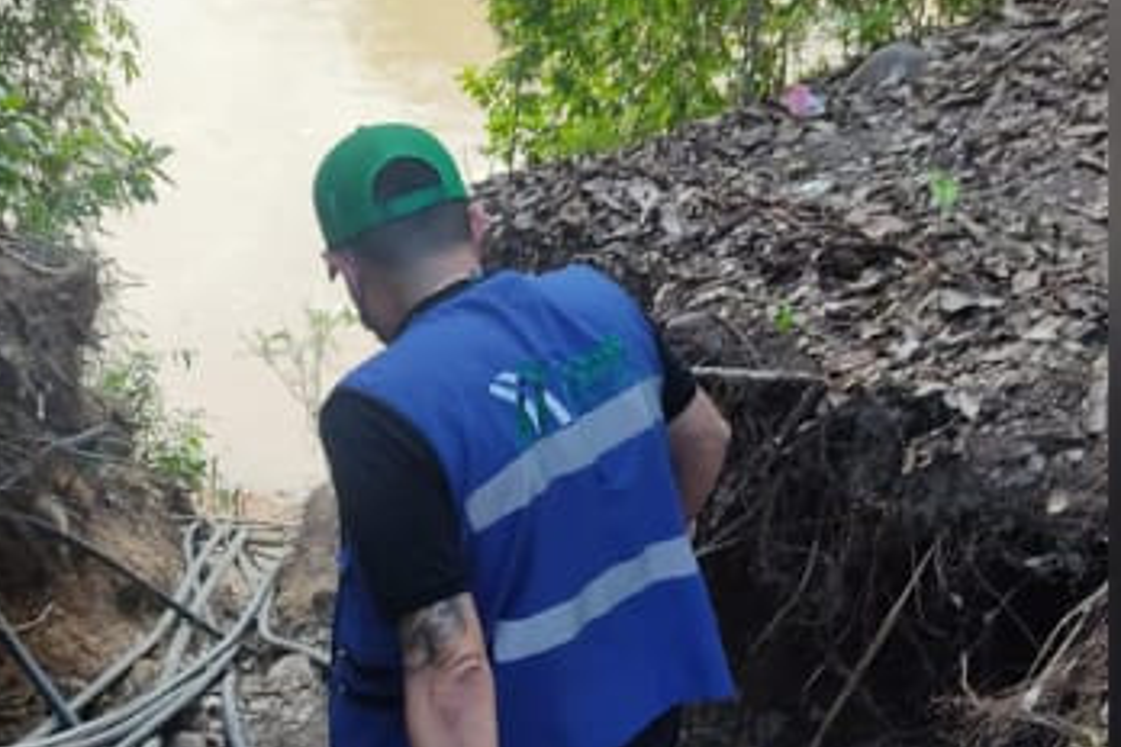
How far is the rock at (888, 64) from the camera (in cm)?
517.6
